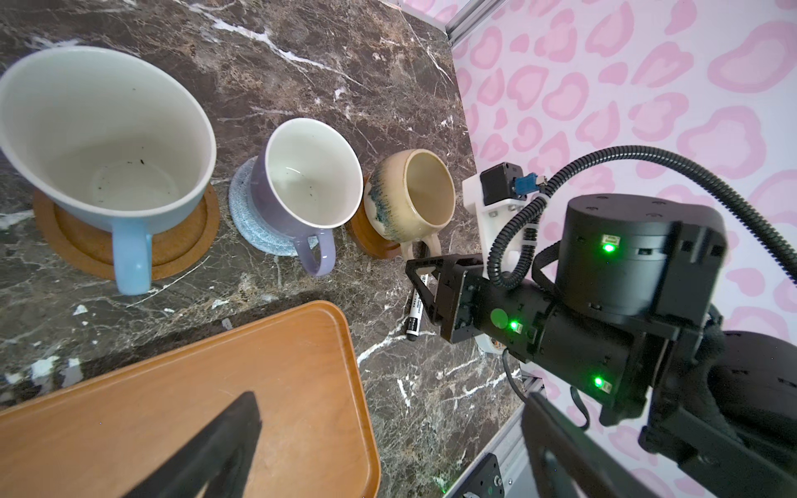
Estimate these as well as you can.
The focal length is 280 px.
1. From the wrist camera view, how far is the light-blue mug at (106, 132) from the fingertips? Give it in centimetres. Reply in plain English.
The light-blue mug at (106, 132) sits 24.9 centimeters from the gripper's fingertips.
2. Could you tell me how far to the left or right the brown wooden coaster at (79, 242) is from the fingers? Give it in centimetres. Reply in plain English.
I need to move sideways to line up with the brown wooden coaster at (79, 242), and the move is 22.1 centimeters to the left.
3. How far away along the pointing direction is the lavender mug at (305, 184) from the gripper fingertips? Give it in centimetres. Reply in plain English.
The remaining forward travel before the fingers are even with the lavender mug at (305, 184) is 24.2 centimeters.
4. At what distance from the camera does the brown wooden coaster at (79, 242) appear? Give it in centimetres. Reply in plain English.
The brown wooden coaster at (79, 242) has a depth from the camera of 19.8 centimeters.
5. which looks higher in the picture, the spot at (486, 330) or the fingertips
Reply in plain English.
In the picture, the spot at (486, 330) appears higher than the fingertips.
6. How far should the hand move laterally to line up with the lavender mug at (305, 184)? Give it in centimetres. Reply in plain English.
I need to move sideways to line up with the lavender mug at (305, 184), and the move is 9.1 centimeters to the left.
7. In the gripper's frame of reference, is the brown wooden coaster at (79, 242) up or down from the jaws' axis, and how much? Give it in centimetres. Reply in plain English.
To line the gripper up with the brown wooden coaster at (79, 242) in its own frame, it must move 0.2 centimeters up.
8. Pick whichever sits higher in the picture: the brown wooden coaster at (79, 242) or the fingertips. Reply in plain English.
In the picture, the brown wooden coaster at (79, 242) appears higher than the fingertips.
